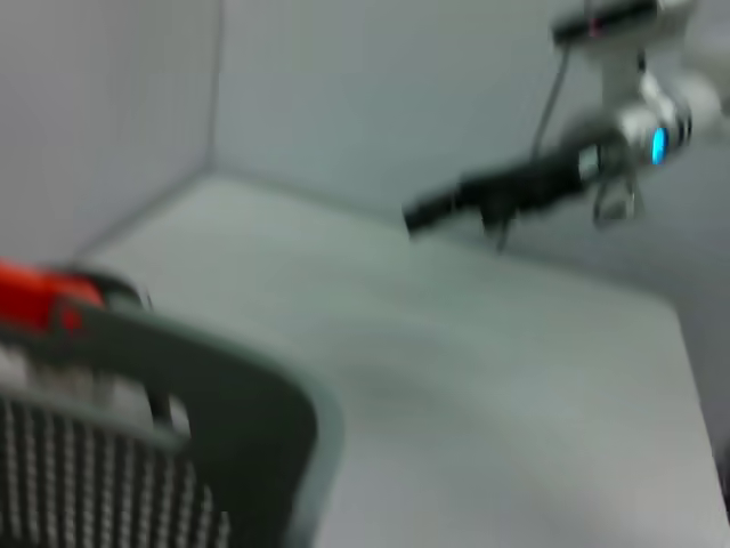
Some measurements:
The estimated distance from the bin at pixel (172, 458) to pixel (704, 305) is 73.3 centimetres.
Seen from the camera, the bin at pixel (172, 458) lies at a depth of 31.2 centimetres.
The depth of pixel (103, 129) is 64.8 centimetres.
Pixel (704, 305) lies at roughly 84.5 centimetres from the camera.
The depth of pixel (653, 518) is 49.7 centimetres.
